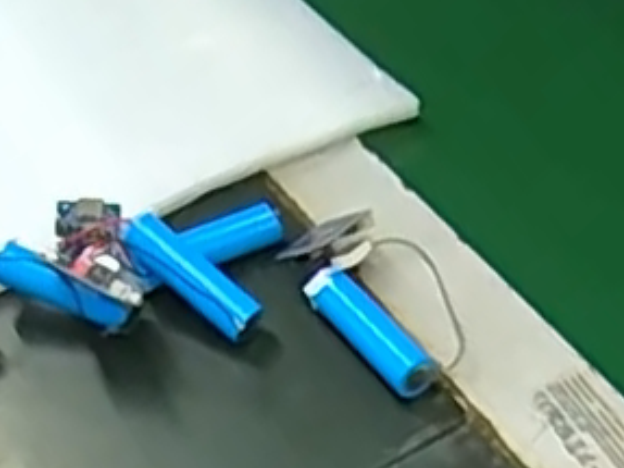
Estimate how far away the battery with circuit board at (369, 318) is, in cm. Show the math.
Edges: (311, 225), (452, 370)
Actual span ≈ 6.3 cm
Span in pixels = √((452 - 311)² + (370 - 225)²) = 202 px
Focal length ≈ 1250 px
Distance from the camera = focal length · actual span / span in pixels = 1250 · 6.3 / 202 = 39.0 cm
